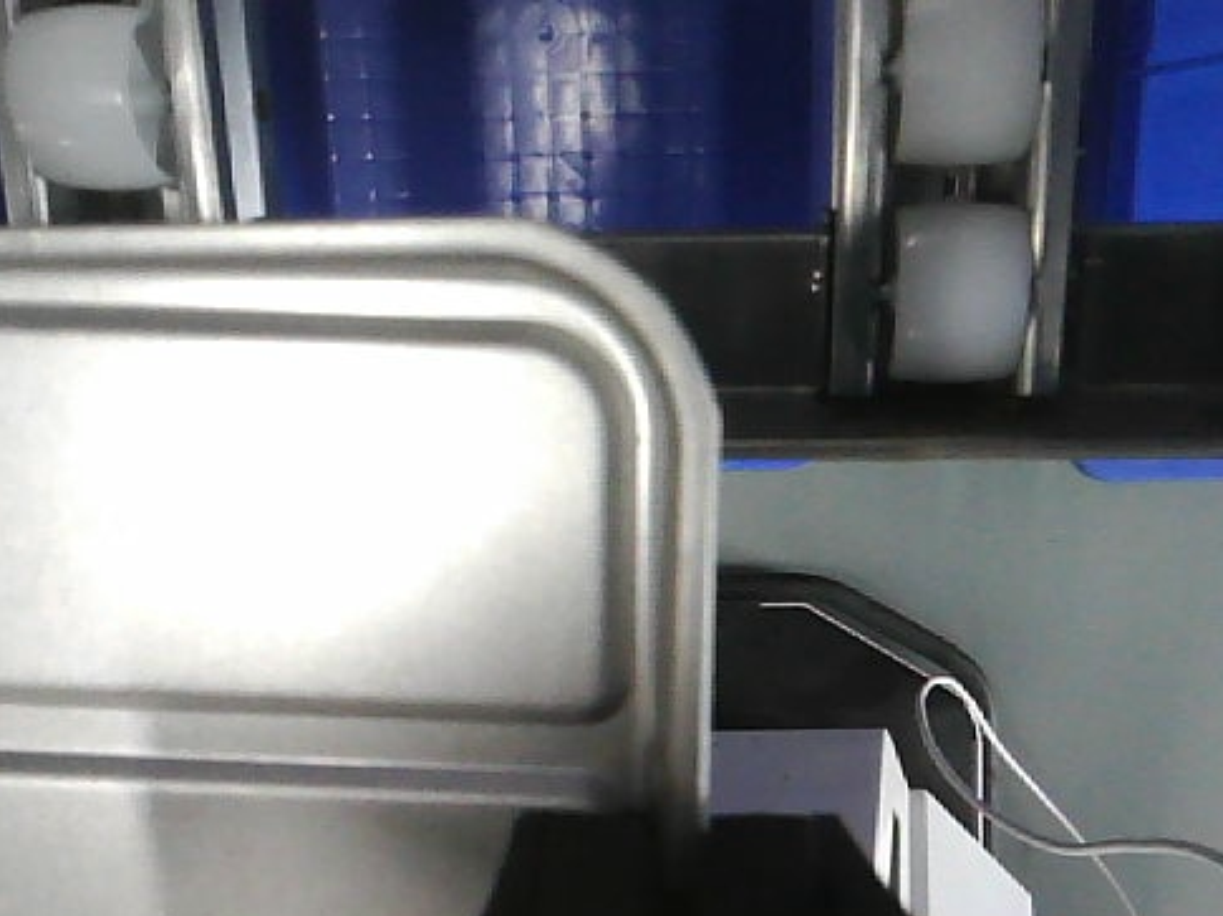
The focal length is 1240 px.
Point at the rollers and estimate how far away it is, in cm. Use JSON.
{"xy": [967, 253], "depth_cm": 20.9}
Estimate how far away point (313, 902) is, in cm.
13.4
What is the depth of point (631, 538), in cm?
12.1
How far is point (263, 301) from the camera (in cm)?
11.9
